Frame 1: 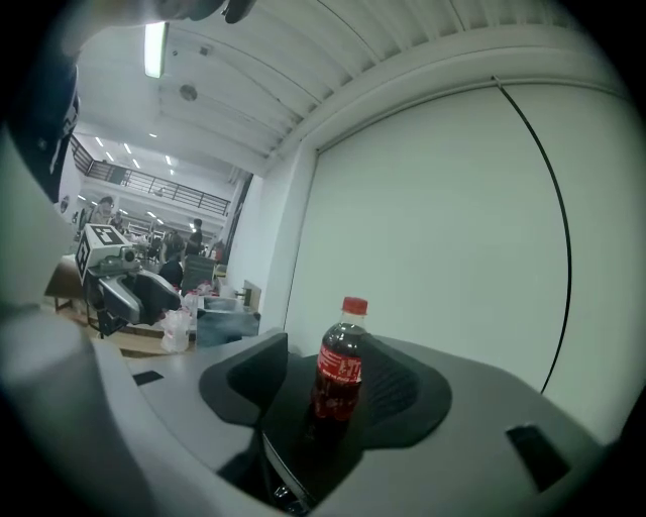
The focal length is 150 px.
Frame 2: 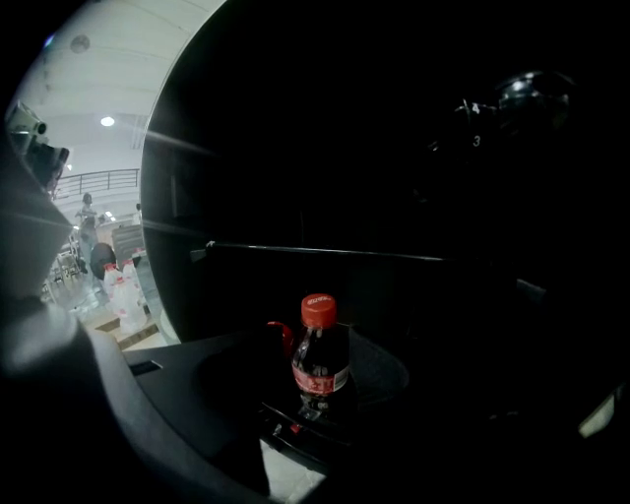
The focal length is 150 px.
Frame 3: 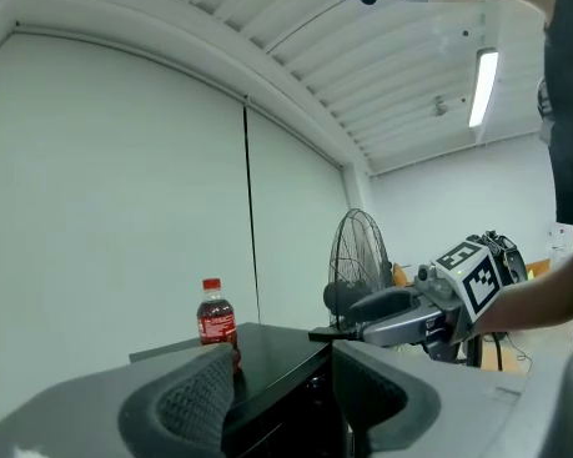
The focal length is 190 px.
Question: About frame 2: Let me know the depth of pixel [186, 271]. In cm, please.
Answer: About 15.6 centimeters.

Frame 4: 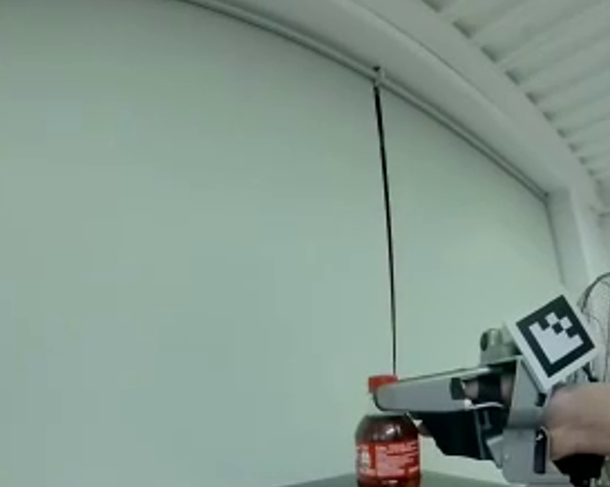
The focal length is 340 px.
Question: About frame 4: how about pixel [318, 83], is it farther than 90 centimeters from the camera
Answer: Yes.

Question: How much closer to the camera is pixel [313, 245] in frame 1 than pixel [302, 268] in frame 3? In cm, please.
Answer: 23.8 centimeters.

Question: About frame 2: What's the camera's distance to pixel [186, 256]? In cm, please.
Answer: About 15.5 centimeters.

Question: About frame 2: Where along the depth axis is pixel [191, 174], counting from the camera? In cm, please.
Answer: About 14.5 centimeters.

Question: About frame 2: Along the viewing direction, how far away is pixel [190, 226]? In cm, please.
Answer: About 15.6 centimeters.

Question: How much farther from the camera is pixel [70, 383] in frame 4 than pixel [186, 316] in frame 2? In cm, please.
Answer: 45.8 centimeters.

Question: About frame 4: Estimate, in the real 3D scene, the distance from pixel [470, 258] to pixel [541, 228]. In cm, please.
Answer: About 109.3 centimeters.

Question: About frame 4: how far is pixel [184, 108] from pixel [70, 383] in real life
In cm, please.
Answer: About 80.3 centimeters.

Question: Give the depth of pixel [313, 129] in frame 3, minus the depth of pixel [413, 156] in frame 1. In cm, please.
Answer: 115.2 centimeters.

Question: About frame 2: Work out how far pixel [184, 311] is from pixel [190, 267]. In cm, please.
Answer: About 6.2 centimeters.

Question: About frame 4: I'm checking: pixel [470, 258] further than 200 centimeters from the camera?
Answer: No.

